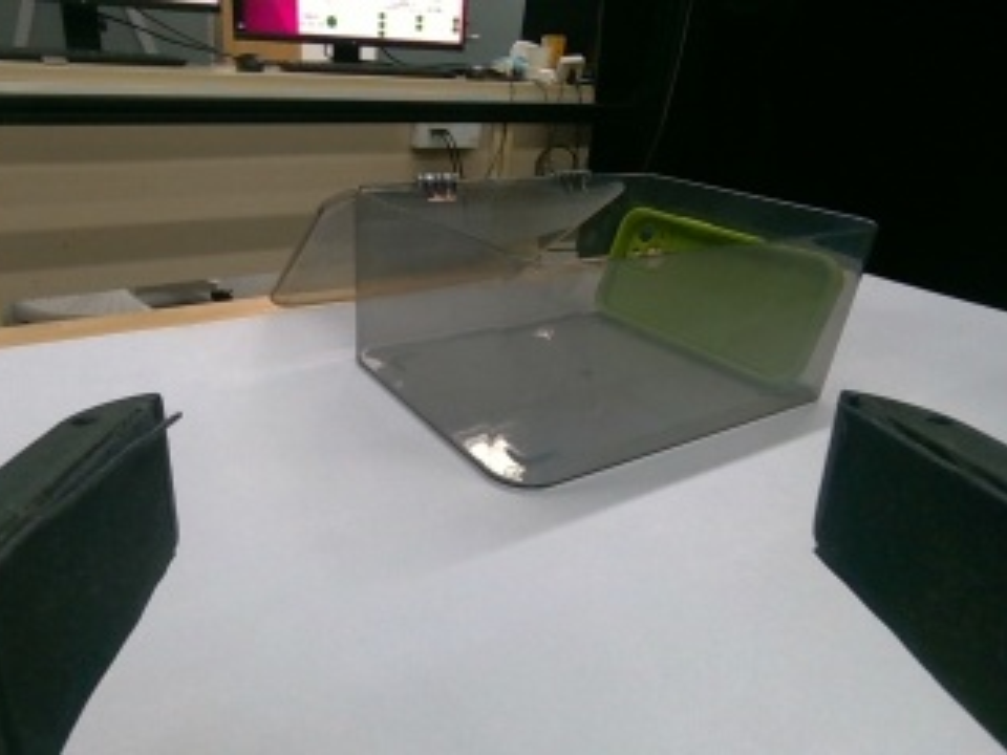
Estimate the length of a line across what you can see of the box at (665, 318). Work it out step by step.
Physical span: about 25.8 cm
Endpoints: (358, 345), (850, 303)
Span in the image = sqrt((850 - 358)^2 + (345 - 303)^2) = 494 px
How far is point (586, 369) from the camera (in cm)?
26.8
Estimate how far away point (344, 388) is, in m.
0.364
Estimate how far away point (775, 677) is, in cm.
20.0
